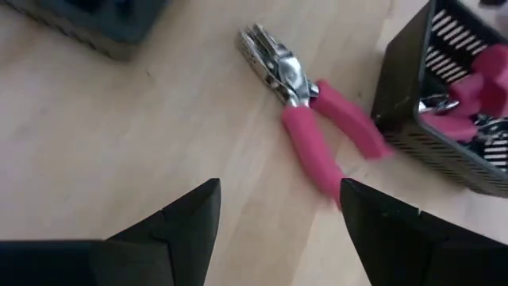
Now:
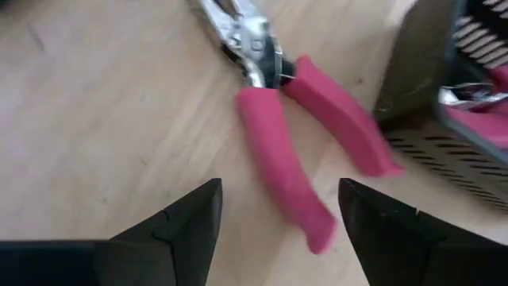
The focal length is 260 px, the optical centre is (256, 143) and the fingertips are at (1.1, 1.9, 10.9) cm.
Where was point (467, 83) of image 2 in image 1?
[433, 94]
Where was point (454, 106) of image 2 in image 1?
[424, 113]
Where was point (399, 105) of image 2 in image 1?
[389, 113]
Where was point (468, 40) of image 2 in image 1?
[432, 61]
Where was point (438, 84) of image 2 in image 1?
[415, 100]
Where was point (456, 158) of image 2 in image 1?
[428, 147]
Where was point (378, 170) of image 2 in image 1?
[376, 155]
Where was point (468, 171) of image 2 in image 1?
[436, 156]
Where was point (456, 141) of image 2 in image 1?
[428, 136]
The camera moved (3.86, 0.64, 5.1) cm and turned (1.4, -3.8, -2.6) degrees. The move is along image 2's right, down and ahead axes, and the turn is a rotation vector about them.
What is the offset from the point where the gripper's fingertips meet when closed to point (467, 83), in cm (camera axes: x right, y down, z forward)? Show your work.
Same point in image 1: (433, 94)
Lens distortion: small
Without the rotation = (433, 94) rotated by (-1.4, 3.8, 2.6) degrees = (461, 107)
Parallax in y = 107 − 83 = 24 px
Pixels from centre = 107 − 143 = -36 px
Depth = (focal length × move down − pixels from centre × move ahead) / parallax = (260 × 0.64 − (-36) × 5.1) / 24 = (166.4 − (-183.6)) / 24 = 350 / 24 = 14.6 cm
Right of the camera ≈ 12.0 cm
Down from the camera ≈ -3.5 cm
Offset = (right, down, depth) − fingertips = (12.0, -3.5, 14.6) − (1.1, 1.9, 10.9) = (10.9, -5.4, 3.7) cm
Between the fingers? no
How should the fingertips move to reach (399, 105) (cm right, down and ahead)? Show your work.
Same point in image 1: (389, 113)
Lens distortion: small
Without the rotation = (389, 113) rotated by (-1.4, 3.8, 2.6) degrees = (412, 125)
Parallax in y = 125 − 105 = 20 px
Pixels from centre = 125 − 143 = -18 px
Depth = (focal length × move down − pixels from centre × move ahead) / parallax = (260 × 0.64 − (-18) × 5.1) / 20 = (166.4 − (-91.8)) / 20 = 258.2 / 20 = 12.9 cm
Right of the camera = (x − centre x) × depth / focal length = (399 − 256) × 12.9 / 260 = 7.1 cm
Down from the camera = (y − centre y) × depth / focal length = (105 − 143) × 12.9 / 260 = -1.9 cm
Offset = (right, down, depth) − fingertips = (7.1, -1.9, 12.9) − (1.1, 1.9, 10.9) = (6.0, -3.8, 2.0) cm
Between the fingers? no
